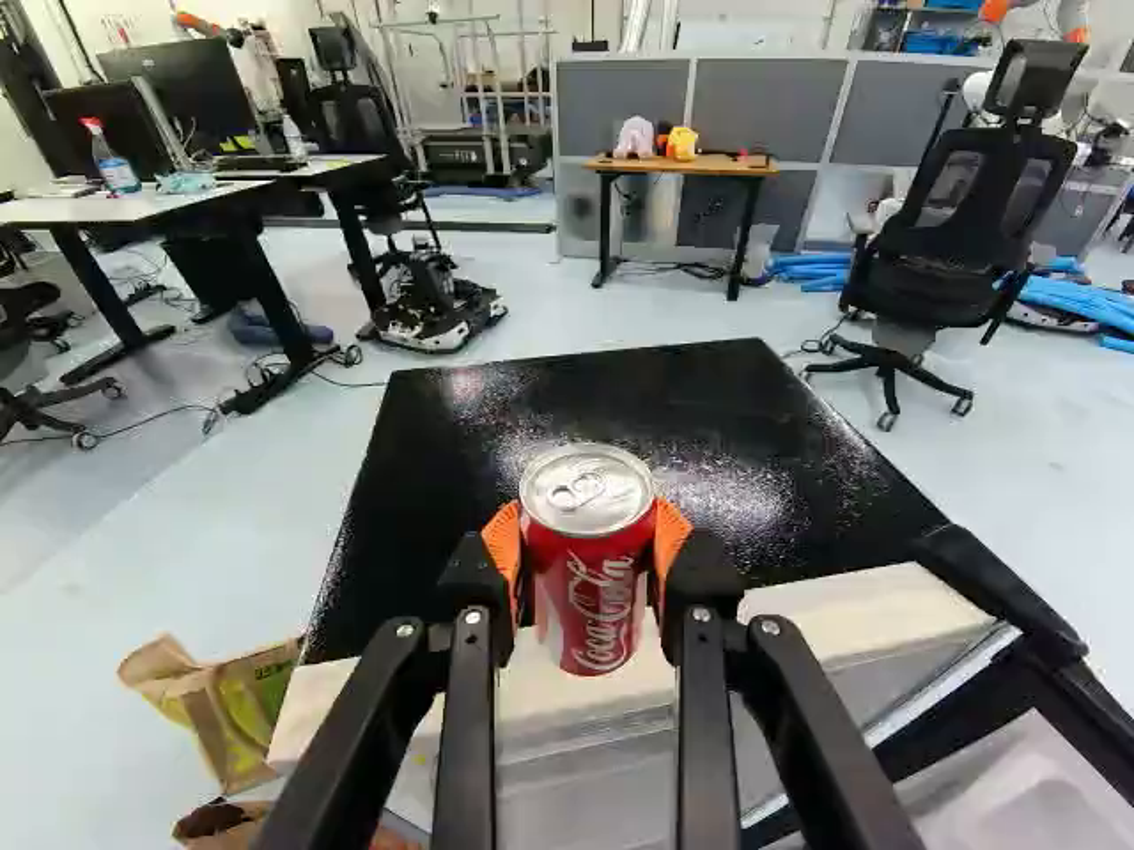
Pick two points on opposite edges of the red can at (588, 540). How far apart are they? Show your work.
Physical size ~ 11.5 cm
Edges: (583, 443), (597, 674)
Size in the image = sqrt((597 - 583)**2 + (674 - 443)**2) = 231 px
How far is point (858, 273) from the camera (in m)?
1.66
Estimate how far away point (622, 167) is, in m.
2.26
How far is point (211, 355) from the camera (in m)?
2.18
